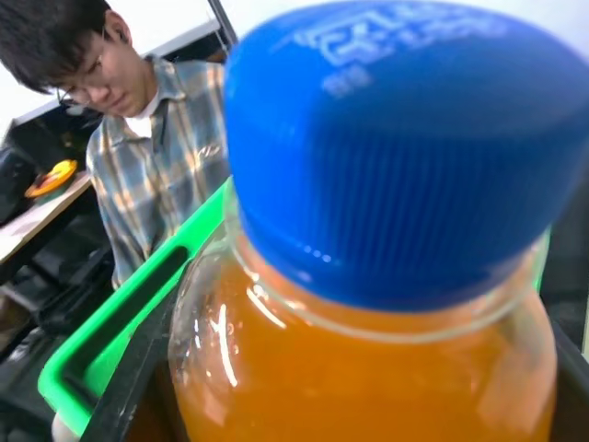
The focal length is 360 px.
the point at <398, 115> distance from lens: 3 in
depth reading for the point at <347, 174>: 3 in
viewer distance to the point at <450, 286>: 3 in
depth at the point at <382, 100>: 4 in
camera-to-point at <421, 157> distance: 3 in
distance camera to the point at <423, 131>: 3 in
